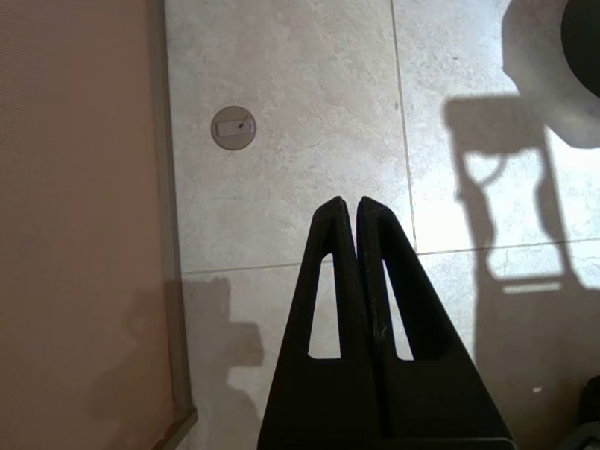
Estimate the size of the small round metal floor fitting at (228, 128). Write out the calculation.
Actual size ~ 5.8 cm
Opposite edges: (211, 128), (256, 128)
Size in the image = 256 - 211 = 45 px
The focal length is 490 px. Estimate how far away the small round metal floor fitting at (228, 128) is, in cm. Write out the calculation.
Distance from the camera = focal length * actual size / size in the image = 490 * 5.8 / 45 = 63.2 cm
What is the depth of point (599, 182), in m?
0.617
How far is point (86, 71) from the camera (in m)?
0.418
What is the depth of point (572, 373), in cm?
60.4
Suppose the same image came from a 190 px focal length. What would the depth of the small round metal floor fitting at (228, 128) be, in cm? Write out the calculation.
Distance from the camera = focal length * actual size / size in the image = 190 * 5.8 / 45 = 24.5 cm
